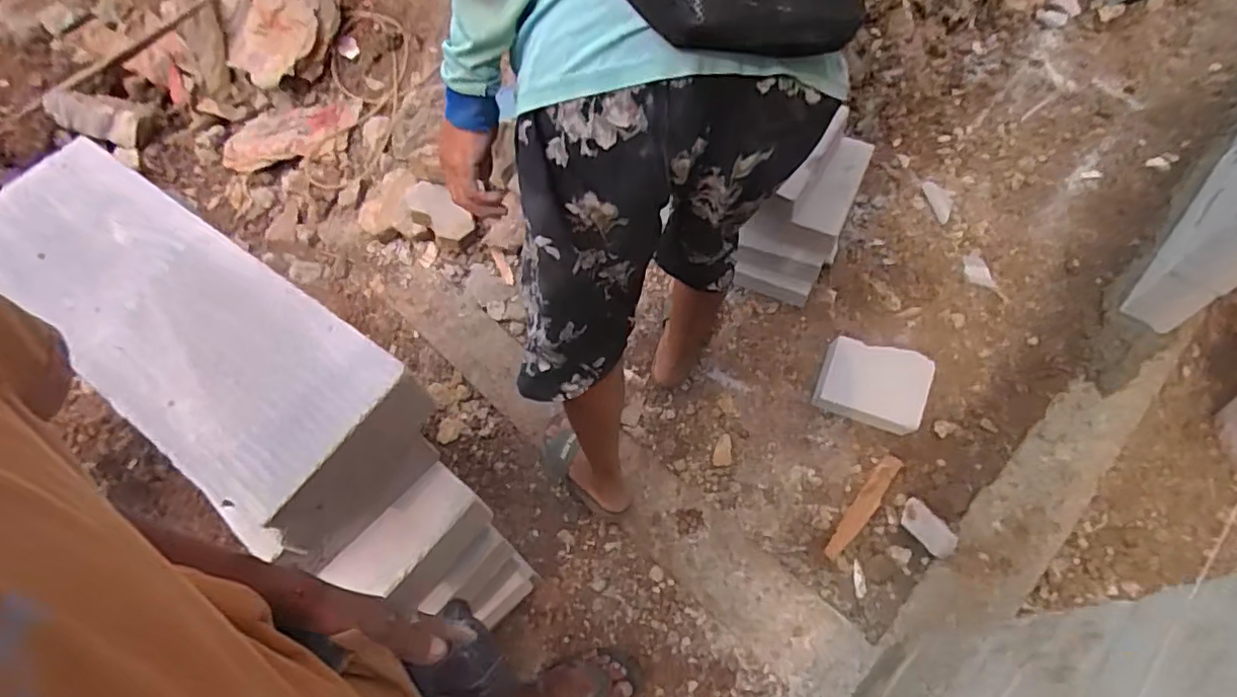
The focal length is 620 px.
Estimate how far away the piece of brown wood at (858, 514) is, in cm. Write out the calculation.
Edges: (897, 458), (828, 558)
Actual size ≈ 25.7 cm
Apparent size = √((897 - 828)² + (558 - 458)²) = 121 px
Distance = focal length × actual size / apparent size = 620 × 25.7 / 121 = 131.7 cm
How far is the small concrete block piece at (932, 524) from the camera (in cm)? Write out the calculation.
Edges: (904, 504), (952, 553)
Actual size ≈ 13.9 cm
Apparent size = √((952 - 904)² + (553 - 504)²) = 69 px
Distance = focal length × actual size / apparent size = 620 × 13.9 / 69 = 124.9 cm
